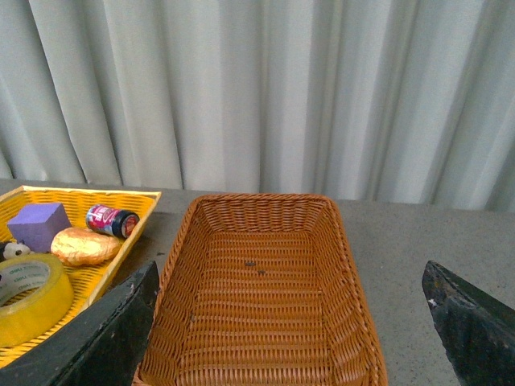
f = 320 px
Should a rope on the tape be pulled rightwards to centre it in the frame?
Answer:
yes
Measuring x from the photo's centre, increasing to the right, is the tape's horizontal error negative or positive?
Answer:
negative
